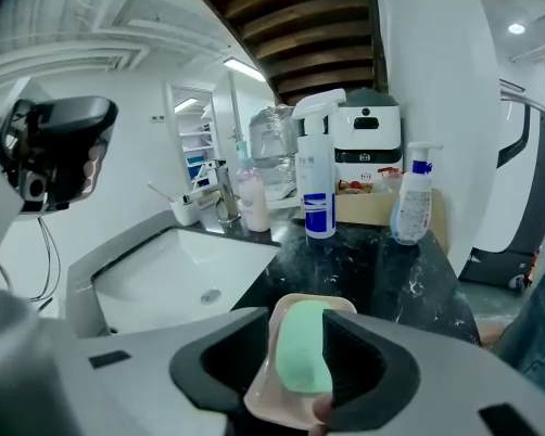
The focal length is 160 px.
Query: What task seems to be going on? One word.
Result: Grasping
Query: I want the one farther from the camera, the sink near (155,274) or the black counter near (410,274).
Result: The sink.
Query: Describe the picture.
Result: A gripper is at a pale pink dish holding a light green bar, in front of a white sink and a dark counter with several bottles on it.
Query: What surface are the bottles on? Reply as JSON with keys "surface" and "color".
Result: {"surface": "counter", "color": "black"}
